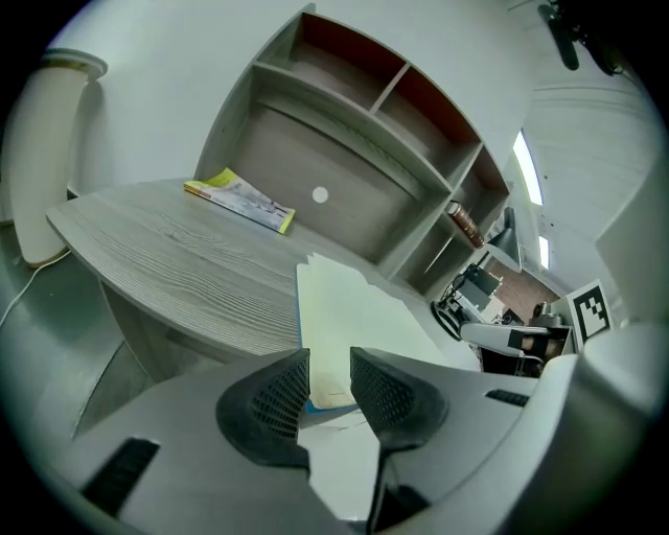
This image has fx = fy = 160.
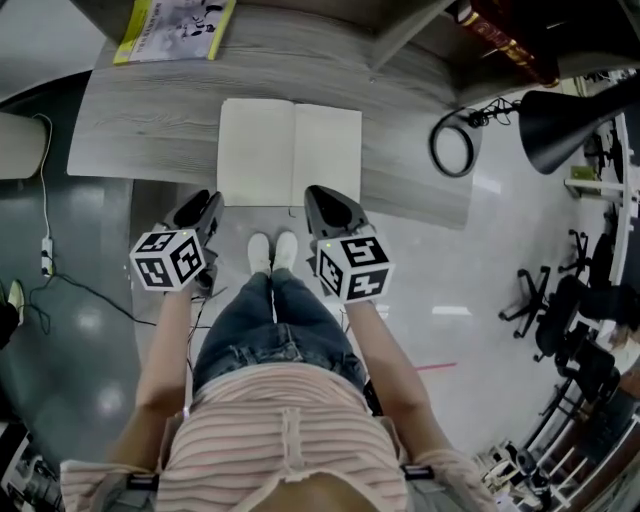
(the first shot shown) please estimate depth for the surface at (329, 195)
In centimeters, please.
Approximately 47.8 centimeters.
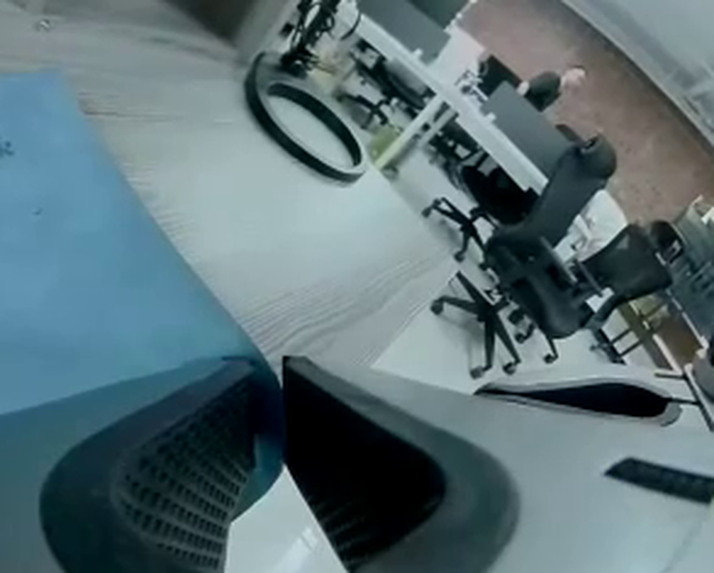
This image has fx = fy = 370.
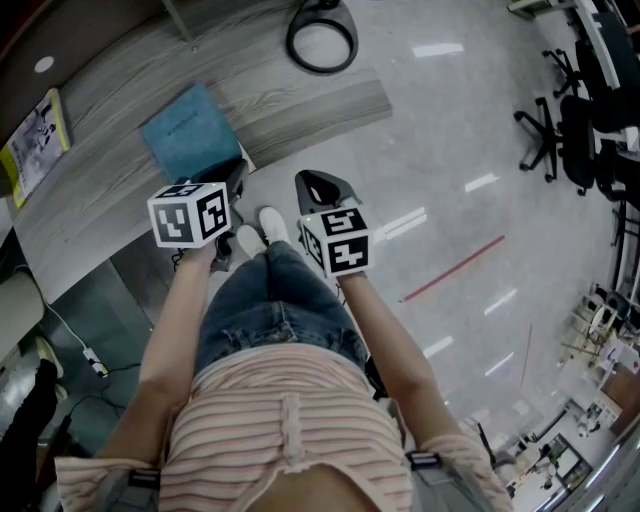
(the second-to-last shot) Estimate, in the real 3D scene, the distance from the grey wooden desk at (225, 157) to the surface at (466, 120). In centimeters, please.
Around 211.8 centimeters.
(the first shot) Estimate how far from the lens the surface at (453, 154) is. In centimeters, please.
39.4 centimeters or so.
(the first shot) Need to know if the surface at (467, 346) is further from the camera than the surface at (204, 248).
Yes.
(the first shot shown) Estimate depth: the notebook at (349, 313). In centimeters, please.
22.3 centimeters or so.
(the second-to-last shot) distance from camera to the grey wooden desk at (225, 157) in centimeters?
Close to 22.7 centimeters.
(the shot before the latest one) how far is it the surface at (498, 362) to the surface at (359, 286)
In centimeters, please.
Somewhere around 189.5 centimeters.
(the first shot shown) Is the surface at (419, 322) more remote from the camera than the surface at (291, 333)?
Yes.
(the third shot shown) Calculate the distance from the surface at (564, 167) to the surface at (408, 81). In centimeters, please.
approx 180.4 centimeters
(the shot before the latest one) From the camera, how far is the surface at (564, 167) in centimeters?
It's roughly 151.4 centimeters from the lens.
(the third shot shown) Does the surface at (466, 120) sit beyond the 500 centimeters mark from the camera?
No.
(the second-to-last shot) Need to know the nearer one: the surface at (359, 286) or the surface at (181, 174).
The surface at (181, 174) sits closer.
